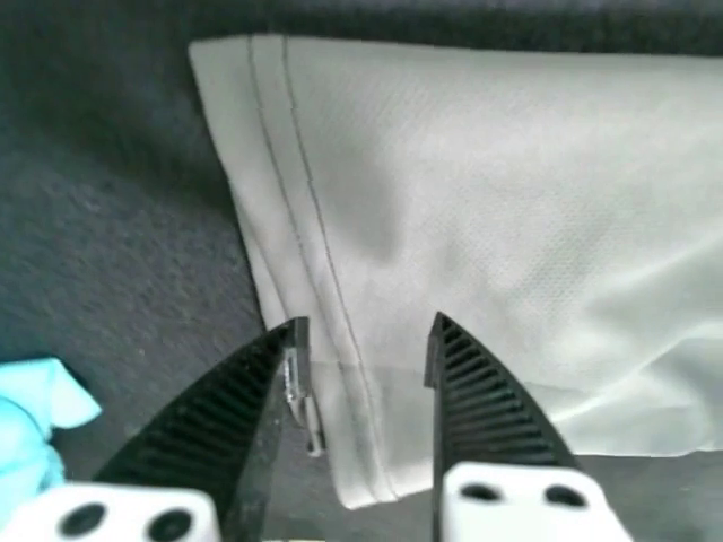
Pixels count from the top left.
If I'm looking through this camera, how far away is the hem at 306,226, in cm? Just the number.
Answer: 15.4
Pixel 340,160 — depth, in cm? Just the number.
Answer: 14.5
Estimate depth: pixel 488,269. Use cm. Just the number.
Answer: 16.1
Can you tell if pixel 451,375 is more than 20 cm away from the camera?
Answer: no
